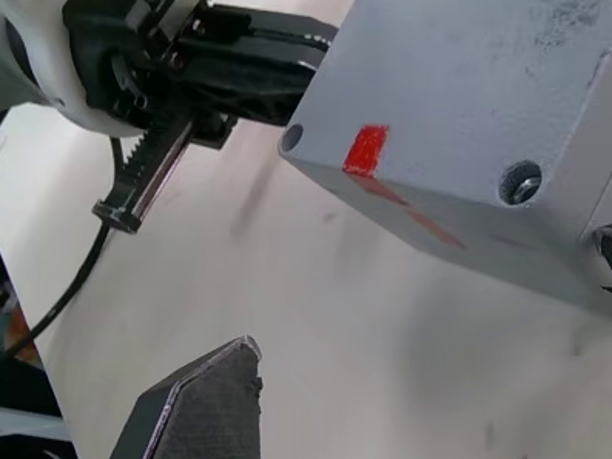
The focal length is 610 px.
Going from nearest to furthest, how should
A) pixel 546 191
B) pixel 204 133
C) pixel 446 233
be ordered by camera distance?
1. pixel 546 191
2. pixel 446 233
3. pixel 204 133

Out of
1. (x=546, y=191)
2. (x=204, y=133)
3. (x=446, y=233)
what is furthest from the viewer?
(x=204, y=133)

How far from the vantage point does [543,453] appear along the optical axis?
122 millimetres

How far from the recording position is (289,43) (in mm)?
173

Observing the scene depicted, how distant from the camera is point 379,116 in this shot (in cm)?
12.4

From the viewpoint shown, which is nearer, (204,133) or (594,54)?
(594,54)

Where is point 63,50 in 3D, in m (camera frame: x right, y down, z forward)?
(-0.068, -0.051, 0.185)

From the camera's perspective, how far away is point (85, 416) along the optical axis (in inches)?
8.82

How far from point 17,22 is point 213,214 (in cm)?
8.9

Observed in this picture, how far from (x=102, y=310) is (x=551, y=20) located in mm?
203

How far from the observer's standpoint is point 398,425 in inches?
5.71

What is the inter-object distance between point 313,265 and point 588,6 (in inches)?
4.50

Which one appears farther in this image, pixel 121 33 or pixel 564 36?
pixel 121 33

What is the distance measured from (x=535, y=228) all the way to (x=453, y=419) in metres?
0.062

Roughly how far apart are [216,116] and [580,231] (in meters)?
0.132

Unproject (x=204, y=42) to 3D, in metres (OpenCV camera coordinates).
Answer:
(-0.028, -0.053, 0.181)

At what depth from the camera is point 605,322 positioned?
5.10 inches

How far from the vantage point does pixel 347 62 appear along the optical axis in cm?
14.0

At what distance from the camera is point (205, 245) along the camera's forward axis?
232mm

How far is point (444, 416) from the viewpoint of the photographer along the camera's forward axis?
5.49 inches

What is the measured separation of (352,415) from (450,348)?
0.031 metres

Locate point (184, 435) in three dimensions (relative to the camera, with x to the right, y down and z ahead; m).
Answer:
(-0.016, 0.027, 0.079)
